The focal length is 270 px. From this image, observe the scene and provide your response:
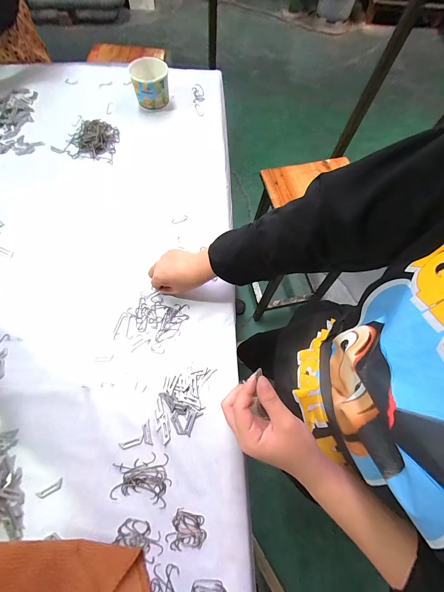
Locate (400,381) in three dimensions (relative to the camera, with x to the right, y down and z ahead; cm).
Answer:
(12.4, 5.9, 18.4)

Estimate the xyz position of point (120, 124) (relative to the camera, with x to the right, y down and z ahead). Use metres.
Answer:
(-0.249, -0.419, 0.649)

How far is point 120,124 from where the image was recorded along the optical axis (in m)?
0.65

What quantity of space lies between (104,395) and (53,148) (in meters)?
0.58

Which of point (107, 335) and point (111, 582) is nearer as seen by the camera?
point (111, 582)

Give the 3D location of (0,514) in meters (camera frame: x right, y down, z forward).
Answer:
(-0.295, 0.290, 0.352)

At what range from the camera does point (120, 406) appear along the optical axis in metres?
0.41

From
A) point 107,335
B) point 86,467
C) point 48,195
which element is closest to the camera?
point 86,467

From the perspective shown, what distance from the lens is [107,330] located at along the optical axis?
452mm

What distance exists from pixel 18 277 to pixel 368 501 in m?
0.60

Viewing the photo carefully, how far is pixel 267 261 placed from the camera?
383 mm

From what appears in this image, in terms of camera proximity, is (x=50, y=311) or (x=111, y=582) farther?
(x=50, y=311)

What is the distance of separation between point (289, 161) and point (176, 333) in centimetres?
166.8

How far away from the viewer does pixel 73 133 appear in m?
0.64

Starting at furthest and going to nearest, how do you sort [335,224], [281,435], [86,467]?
[86,467], [335,224], [281,435]

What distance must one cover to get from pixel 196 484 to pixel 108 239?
18.70 inches

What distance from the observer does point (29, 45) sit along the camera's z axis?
764mm

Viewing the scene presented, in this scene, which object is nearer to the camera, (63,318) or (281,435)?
(281,435)

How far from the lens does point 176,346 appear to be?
449 mm

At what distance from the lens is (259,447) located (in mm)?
253

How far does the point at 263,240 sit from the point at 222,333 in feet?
0.60

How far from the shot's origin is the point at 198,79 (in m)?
0.71

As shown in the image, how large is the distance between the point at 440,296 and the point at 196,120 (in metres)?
0.72
